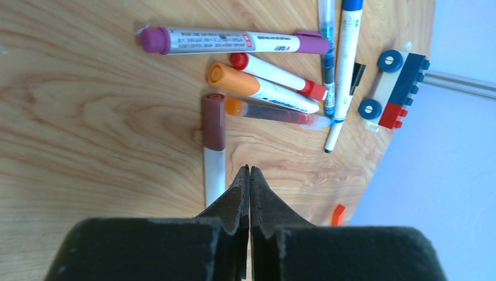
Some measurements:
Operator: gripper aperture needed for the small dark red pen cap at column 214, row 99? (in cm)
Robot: 1.2 cm
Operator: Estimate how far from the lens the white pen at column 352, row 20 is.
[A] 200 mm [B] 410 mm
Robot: A
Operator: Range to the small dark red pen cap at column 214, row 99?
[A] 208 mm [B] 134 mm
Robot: B
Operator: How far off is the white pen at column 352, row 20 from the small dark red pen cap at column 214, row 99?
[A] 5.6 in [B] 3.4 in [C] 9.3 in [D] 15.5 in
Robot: A
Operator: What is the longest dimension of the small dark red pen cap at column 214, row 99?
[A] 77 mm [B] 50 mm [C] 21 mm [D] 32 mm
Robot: D
